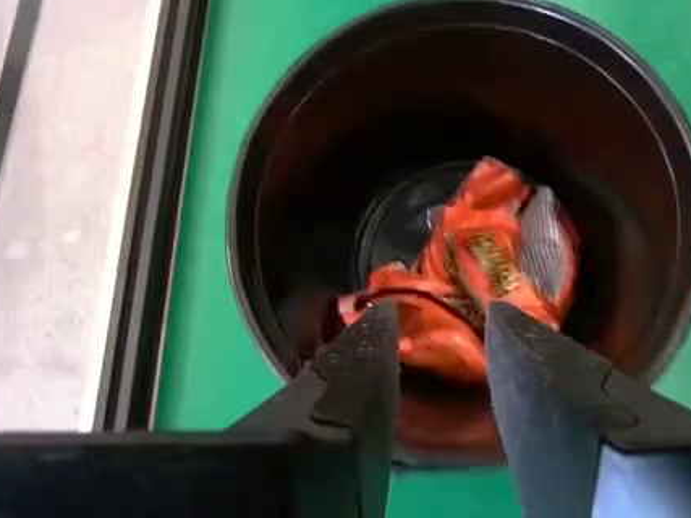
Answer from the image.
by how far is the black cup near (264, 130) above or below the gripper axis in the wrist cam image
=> 27 mm up
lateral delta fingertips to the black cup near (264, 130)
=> 56 mm to the left
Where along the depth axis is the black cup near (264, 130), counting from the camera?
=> 180 mm
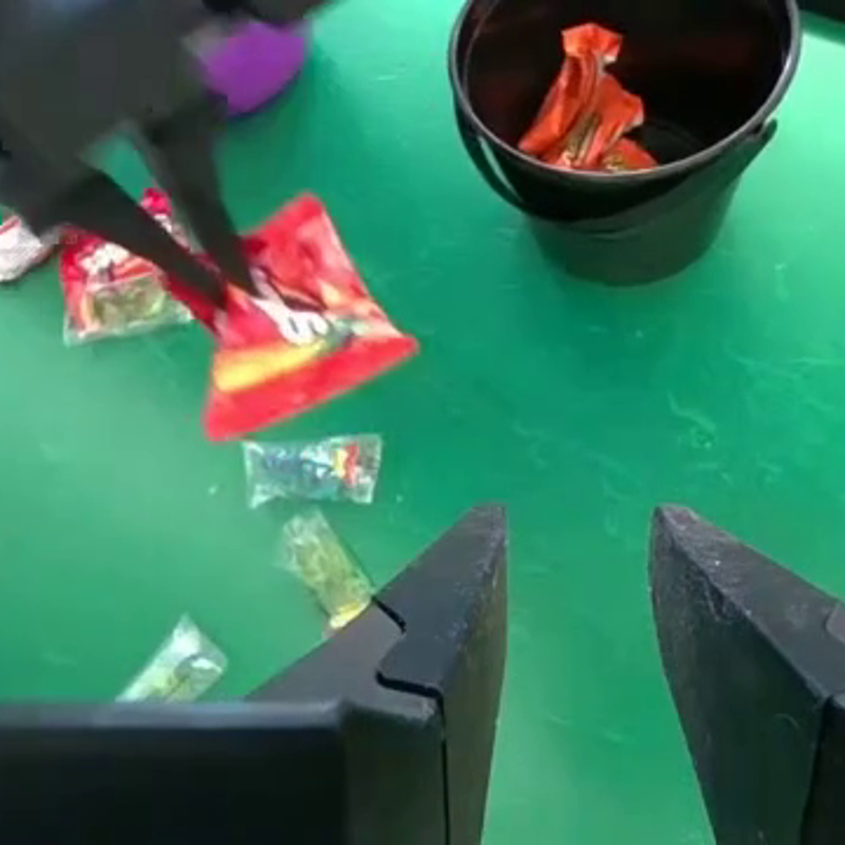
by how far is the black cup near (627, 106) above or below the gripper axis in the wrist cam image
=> 68 mm up
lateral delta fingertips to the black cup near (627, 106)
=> 45 mm to the right
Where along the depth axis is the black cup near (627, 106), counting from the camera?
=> 408 mm
